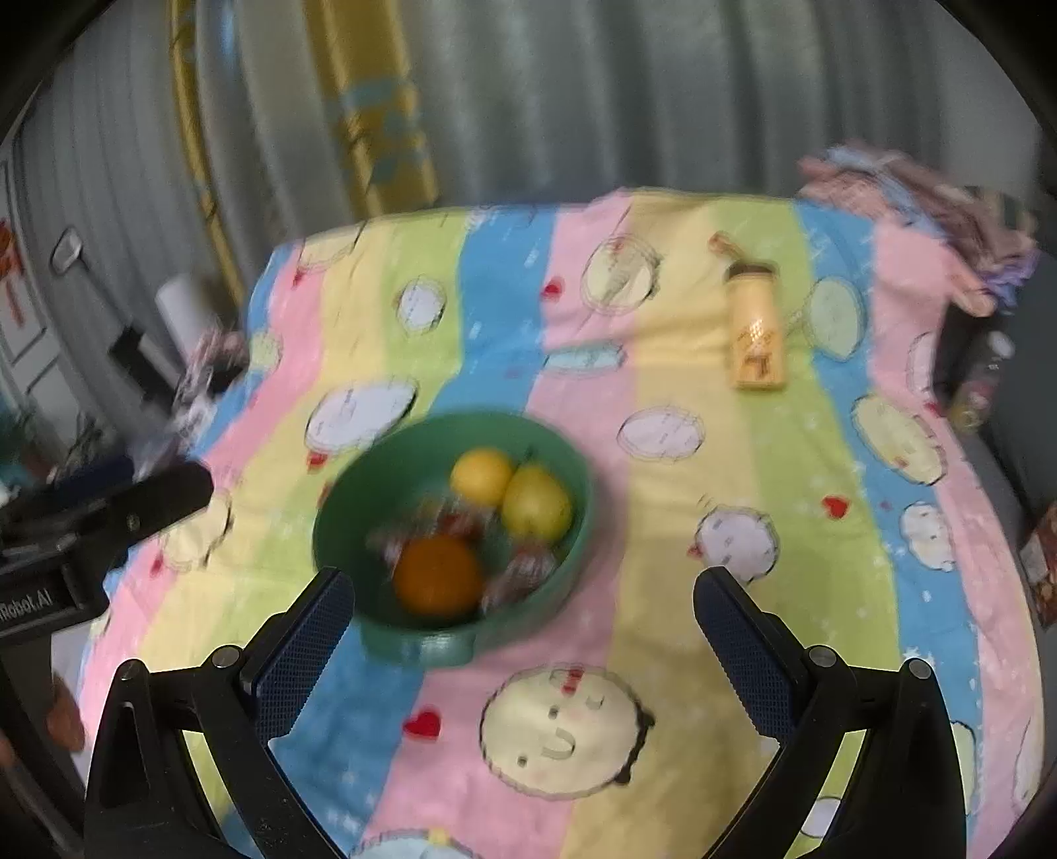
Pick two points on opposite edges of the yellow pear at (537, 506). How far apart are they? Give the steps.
Actual size ≈ 5.5 cm
Edge pixels: (533, 538), (543, 468)
Size in pixels = √((543 - 533)² + (538 - 468)²) = 71 px
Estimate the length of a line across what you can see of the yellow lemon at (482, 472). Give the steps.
Actual size ≈ 4.9 cm
Edge pixels: (470, 502), (492, 448)
Size in pixels = √((492 - 470)² + (502 - 448)²) = 58 px
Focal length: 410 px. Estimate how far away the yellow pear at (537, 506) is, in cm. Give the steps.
Distance = focal length · actual size / size in pixels = 410 · 5.5 / 71 = 31.8 cm
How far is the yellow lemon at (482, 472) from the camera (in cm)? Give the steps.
Distance = focal length · actual size / size in pixels = 410 · 4.9 / 58 = 34.6 cm
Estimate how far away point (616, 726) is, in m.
0.209
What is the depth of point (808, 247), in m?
0.384
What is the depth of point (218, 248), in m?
0.860
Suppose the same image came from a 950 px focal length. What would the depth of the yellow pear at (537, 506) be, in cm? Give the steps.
Distance = focal length · actual size / size in pixels = 950 · 5.5 / 71 = 73.6 cm
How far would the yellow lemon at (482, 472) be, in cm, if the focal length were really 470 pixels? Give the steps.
Distance = focal length · actual size / size in pixels = 470 · 4.9 / 58 = 39.7 cm
